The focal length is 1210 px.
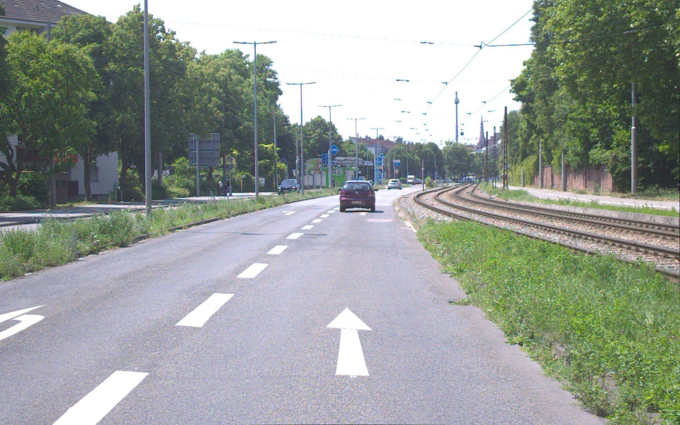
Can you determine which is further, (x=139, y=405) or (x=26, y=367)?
(x=26, y=367)

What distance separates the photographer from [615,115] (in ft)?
238

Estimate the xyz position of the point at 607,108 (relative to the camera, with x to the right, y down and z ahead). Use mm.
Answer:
(16268, -5964, 73138)

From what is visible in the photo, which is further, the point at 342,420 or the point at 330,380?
the point at 330,380

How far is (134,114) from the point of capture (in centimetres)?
7834

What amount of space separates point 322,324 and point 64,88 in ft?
168

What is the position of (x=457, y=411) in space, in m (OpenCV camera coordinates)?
(0.81, 1.37, 8.26)

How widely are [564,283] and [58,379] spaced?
21.2 feet

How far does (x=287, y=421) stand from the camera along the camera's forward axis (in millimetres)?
7727

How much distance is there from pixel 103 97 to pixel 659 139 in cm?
3283

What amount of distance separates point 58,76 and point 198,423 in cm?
5611

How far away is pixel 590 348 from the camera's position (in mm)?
9684

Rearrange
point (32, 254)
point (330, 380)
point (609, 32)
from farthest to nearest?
point (609, 32) → point (32, 254) → point (330, 380)

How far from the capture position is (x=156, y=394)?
878 cm

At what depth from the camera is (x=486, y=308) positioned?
48.2 feet

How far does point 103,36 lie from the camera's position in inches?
3134

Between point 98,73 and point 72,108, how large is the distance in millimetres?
3293

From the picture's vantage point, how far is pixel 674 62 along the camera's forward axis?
191ft

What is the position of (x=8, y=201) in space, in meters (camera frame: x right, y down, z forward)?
(-15.91, -0.34, 58.68)

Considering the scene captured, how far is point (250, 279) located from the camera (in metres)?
18.2

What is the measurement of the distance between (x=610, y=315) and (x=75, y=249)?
13.8 m

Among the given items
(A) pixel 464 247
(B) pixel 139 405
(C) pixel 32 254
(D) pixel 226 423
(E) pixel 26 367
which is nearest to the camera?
(D) pixel 226 423

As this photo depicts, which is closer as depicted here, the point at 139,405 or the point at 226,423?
the point at 226,423
